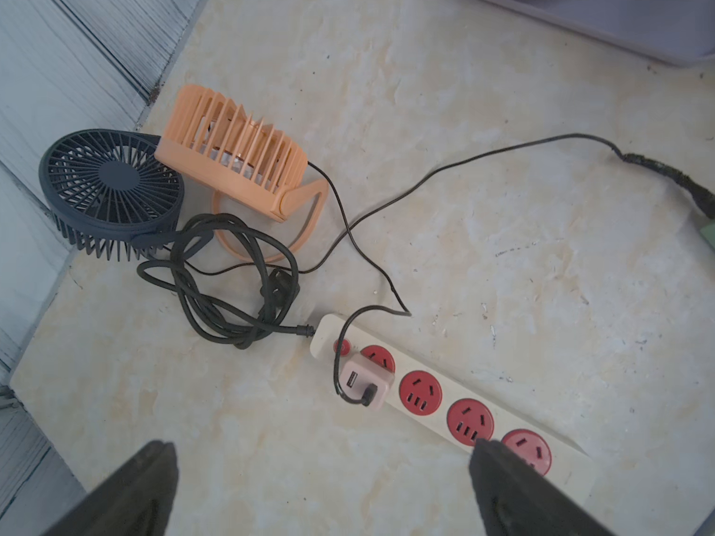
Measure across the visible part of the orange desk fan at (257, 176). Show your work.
Actual size ≈ 16.5 cm
Edge pixels: (167, 124), (320, 213)
Apparent size = √((320 - 167)² + (213 - 124)²) = 177 px
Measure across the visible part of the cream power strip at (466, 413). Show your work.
Actual size ≈ 4.6 cm
Edge pixels: (451, 443), (478, 393)
Apparent size = √((478 - 451)² + (443 - 393)²) = 57 px
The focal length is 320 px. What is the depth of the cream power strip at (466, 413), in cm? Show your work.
Distance = focal length · actual size / apparent size = 320 · 4.6 / 57 = 25.8 cm
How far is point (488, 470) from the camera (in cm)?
8.9
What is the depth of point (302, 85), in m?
0.373
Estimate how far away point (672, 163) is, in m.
0.265
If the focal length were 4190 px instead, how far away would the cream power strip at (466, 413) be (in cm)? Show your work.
Distance = focal length · actual size / apparent size = 4190 · 4.6 / 57 = 338.1 cm
